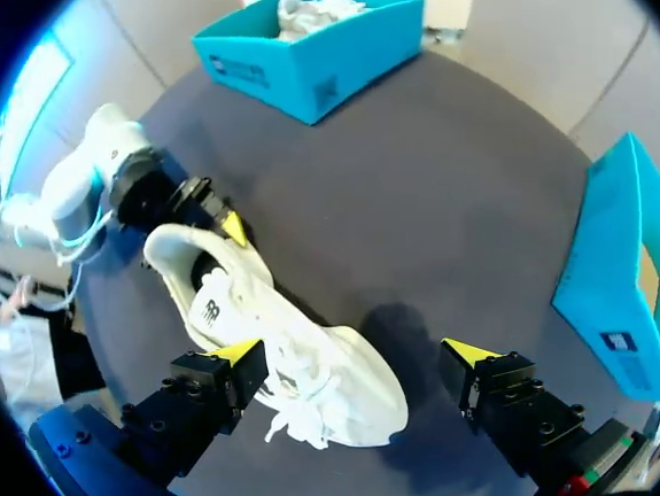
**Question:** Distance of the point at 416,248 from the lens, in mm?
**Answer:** I'd say 252 mm.

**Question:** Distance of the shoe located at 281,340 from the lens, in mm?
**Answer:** I'd say 160 mm.

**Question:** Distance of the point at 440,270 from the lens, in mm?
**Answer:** I'd say 241 mm.

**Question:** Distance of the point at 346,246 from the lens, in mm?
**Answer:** I'd say 266 mm.

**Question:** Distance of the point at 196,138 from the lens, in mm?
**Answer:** I'd say 370 mm.

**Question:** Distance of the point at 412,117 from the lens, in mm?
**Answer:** I'd say 302 mm.

